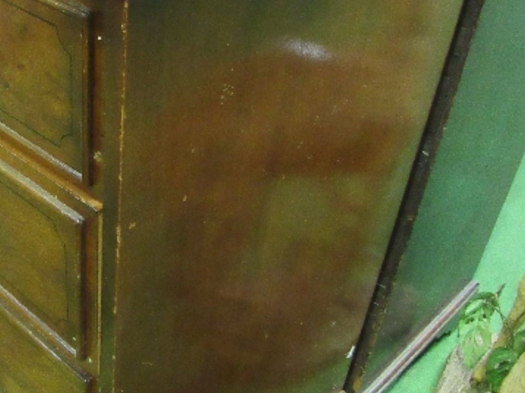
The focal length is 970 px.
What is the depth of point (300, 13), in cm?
80.9
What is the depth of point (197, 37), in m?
0.73
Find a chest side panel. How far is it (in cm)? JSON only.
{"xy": [261, 200], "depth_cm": 90.6}
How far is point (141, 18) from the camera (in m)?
0.68
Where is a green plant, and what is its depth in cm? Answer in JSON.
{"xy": [483, 338], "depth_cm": 119.9}
